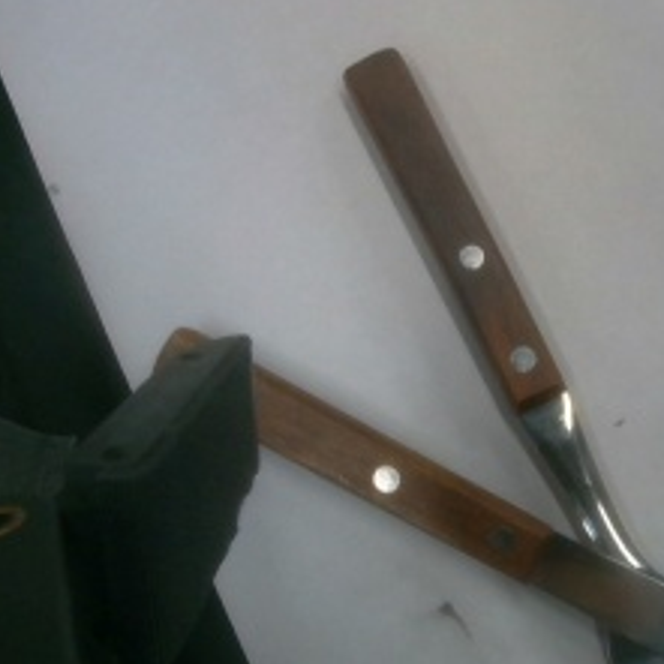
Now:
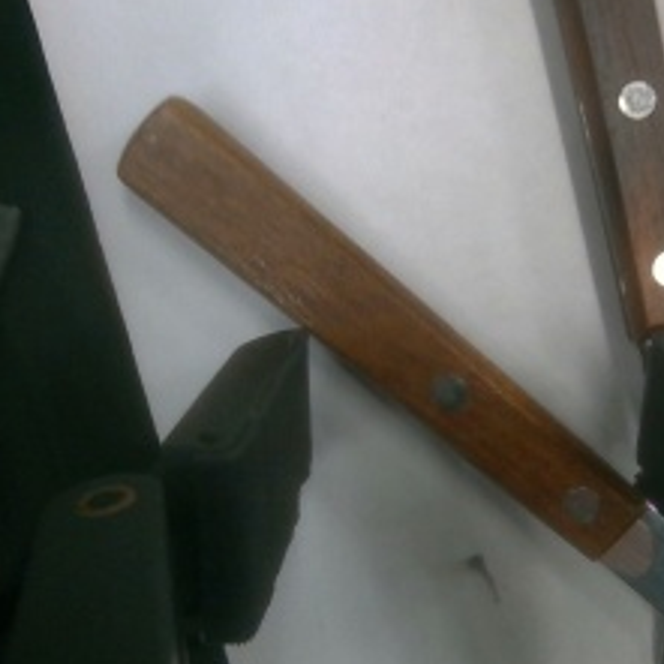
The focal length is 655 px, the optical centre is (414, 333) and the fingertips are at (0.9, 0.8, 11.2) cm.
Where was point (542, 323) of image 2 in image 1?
[455, 420]
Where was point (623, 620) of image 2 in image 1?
[575, 636]
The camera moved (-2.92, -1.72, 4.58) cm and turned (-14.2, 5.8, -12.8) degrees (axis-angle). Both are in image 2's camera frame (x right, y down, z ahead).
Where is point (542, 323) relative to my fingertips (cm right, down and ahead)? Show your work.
In image 1: (455, 420)
Lens distortion: small
Without the rotation = (455, 420) rotated by (14.2, -5.8, 12.8) degrees = (387, 258)
Parallax in x = 387 − 542 = -155 px
Pixels from centre = 387 − 414 = -27 px
Depth = (focal length × move right − pixels from centre × move ahead) / parallax = (655 × (-2.92) − (-27) × 4.58) / (-155) = (-1912.6 − (-123.66)) / (-155) = -1788.94 / (-155) = 11.5 cm
Right of the camera = (x − centre x) × depth / focal length = (542 − 414) × 11.5 / 655 = 2.2 cm
Down from the camera = (y − centre y) × depth / focal length = (323 − 333) × 11.5 / 655 = -0.2 cm
Offset = (right, down, depth) − fingertips = (2.2, -0.2, 11.5) − (0.9, 0.8, 11.2) = (1.3, -1.0, 0.3) cm
If I closed now, would that point be between the fingertips? maybe
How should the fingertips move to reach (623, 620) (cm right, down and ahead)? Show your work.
In image 1: (575, 636)
Lens distortion: small
Without the rotation = (575, 636) rotated by (14.2, -5.8, 12.8) degrees = (449, 472)
Parallax in x = 449 − 623 = -174 px
Pixels from centre = 449 − 414 = 35 px
Depth = (focal length × move right − pixels from centre × move ahead) / parallax = (655 × (-2.92) − 35 × 4.58) / (-174) = (-1912.6 − 160.3) / (-174) = -2072.9 / (-174) = 11.9 cm
Right of the camera = (x − centre x) × depth / focal length = (623 − 414) × 11.9 / 655 = 3.8 cm
Down from the camera = (y − centre y) × depth / focal length = (620 − 333) × 11.9 / 655 = 5.2 cm
Offset = (right, down, depth) − fingertips = (3.8, 5.2, 11.9) − (0.9, 0.8, 11.2) = (2.9, 4.4, 0.7) cm
If I closed now, would that point be between the fingertips? no
